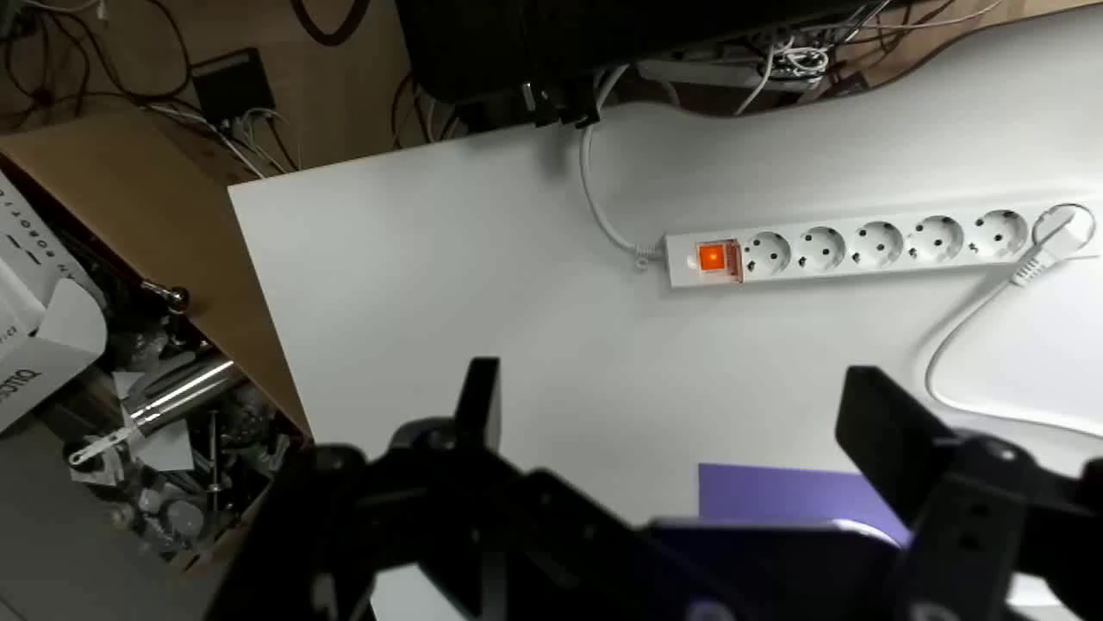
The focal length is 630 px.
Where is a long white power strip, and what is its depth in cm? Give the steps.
Pixel: (959, 235)
Endpoints: (883, 215), (888, 272)
Size in pixels = √((888 - 883)² + (272 - 215)²) = 57 px
Actual size ≈ 4.7 cm
Distance = focal length × actual size / size in pixels = 630 × 4.7 / 57 = 51.9 cm
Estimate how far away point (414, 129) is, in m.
1.43
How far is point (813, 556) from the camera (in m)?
0.09
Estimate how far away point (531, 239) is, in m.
0.63
